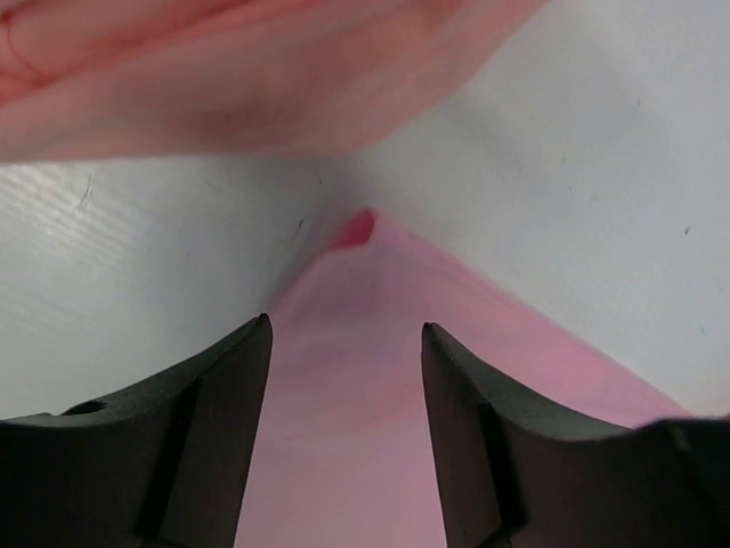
Which has more distance from the camera: the point at (453, 416) or the point at (388, 443)? Use a full sentence.
Of the point at (388, 443) and the point at (453, 416), the camera is farther from the point at (388, 443).
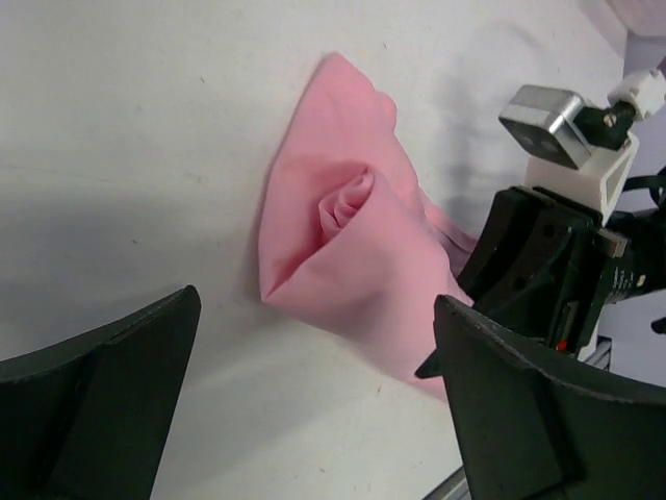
Which has more distance from the camera: the point at (465, 427) or the point at (297, 332)? Use a full sentence.
Of the point at (297, 332) and the point at (465, 427), the camera is farther from the point at (297, 332).
